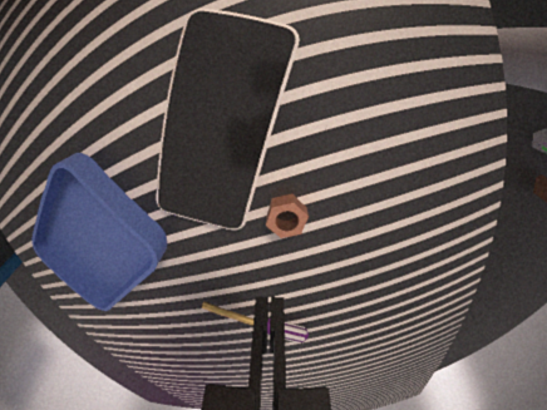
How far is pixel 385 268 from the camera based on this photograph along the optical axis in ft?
0.676

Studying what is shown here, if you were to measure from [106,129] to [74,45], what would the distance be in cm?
7.6

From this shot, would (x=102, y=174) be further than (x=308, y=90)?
Yes

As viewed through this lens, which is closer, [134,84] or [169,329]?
[134,84]

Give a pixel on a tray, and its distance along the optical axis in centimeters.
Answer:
(94, 233), 18.6 centimeters

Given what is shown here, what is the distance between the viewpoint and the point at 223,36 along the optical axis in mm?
112

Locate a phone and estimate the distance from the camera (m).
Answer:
(221, 114), 0.135 m

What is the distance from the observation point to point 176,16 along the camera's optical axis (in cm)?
11.0

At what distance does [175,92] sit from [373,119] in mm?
126

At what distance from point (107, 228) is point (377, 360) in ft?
1.347

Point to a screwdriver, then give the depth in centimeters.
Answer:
[290,327], 23.2 centimeters

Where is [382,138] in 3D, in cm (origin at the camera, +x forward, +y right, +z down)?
(14.9, 7.4, -4.5)

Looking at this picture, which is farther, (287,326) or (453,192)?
(287,326)

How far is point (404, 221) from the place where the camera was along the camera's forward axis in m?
0.181

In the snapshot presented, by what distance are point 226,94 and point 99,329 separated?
1.307ft

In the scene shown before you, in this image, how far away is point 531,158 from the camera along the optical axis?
1058mm

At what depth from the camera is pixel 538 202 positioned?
1237 millimetres

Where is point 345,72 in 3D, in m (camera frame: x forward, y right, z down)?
(0.129, 0.044, -0.081)

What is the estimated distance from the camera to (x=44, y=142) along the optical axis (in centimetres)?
14.3

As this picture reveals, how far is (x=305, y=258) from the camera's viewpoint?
19.8cm

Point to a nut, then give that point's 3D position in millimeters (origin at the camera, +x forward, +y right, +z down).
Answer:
(286,225), at (174, 10, 14)
